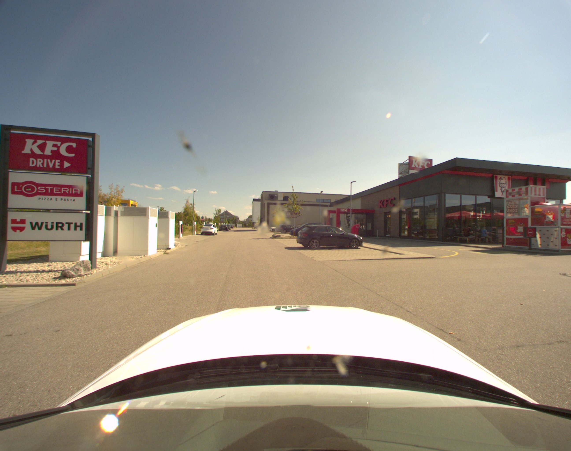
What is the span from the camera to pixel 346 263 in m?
7.94

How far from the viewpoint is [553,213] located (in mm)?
11830

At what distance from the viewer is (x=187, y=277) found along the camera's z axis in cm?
626

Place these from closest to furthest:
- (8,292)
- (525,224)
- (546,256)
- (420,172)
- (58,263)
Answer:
(8,292)
(58,263)
(546,256)
(525,224)
(420,172)

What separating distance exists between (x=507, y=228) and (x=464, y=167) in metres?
5.90

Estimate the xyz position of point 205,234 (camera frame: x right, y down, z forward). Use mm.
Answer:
(-11919, 1436, 30373)

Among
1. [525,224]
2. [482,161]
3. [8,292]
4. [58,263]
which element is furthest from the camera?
[482,161]

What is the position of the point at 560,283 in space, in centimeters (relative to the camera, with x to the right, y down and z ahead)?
(719, 156, 568)

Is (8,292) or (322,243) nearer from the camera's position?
(8,292)

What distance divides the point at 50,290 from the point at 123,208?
5377 millimetres

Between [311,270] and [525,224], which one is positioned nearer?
[311,270]

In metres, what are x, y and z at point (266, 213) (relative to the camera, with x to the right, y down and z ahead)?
(-5.26, -2.50, 48.73)

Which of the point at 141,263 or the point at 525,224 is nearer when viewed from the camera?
the point at 141,263

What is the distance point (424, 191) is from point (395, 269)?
52.7 ft

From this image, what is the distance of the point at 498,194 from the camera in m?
18.8

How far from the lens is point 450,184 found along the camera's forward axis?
1803cm

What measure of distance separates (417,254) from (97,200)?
12953mm

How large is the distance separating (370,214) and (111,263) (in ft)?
84.6

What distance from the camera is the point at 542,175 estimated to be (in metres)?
19.5

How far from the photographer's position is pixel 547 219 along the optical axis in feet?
38.9

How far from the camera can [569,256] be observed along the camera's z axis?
1029cm

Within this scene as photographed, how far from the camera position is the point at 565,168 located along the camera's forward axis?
18.7m

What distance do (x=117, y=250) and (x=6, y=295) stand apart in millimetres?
5426
